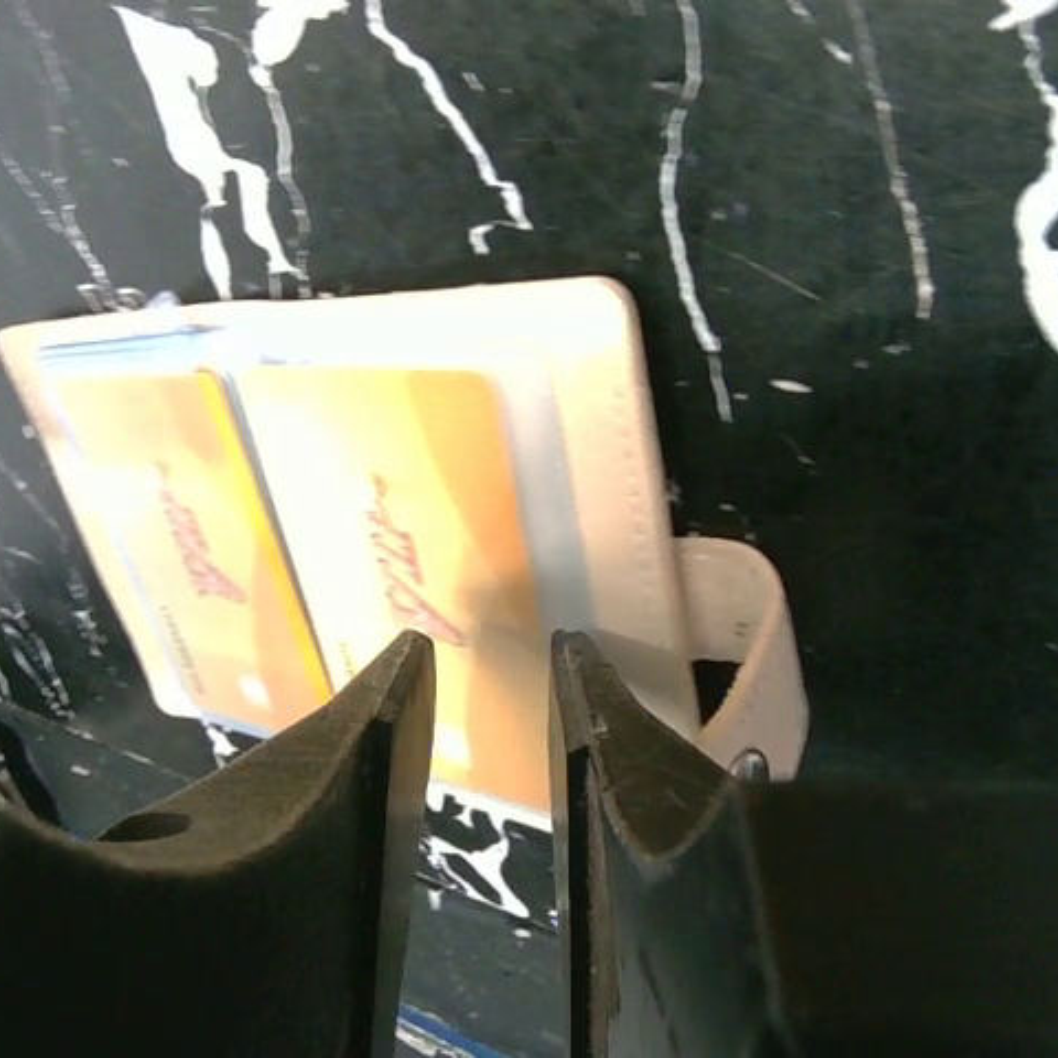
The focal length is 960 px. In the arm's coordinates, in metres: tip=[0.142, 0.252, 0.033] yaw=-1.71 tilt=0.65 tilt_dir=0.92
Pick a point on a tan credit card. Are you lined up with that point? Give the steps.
Tan credit card: pixel (380, 439)
Where the gripper would land if it went straight down: (531, 609)
Error right in the image ≈ -0.029 m
Error up in the image ≈ 0.023 m
Image right, in the arm's axes = (cos(yaw), sin(yaw)) = (cos(-1.71), sin(-1.71)) = (-0.139, -0.990)
Image up, in the arm's axes = (-sin(yaw), cos(yaw)) = (0.990, -0.139)
Move = error right × image right + error up × image up = -0.029 × (-0.139, -0.990) + 0.023 × (0.990, -0.139) = (0.027, 0.026) m
Goal = tip + move = (0.142, 0.252) + (0.027, 0.026) = (0.169, 0.278) m
Distance to move = √(0.027² + 0.026²) = 0.037 m
Lined up (within 0.02 m)? 0.037 ≥ 0.02, so no
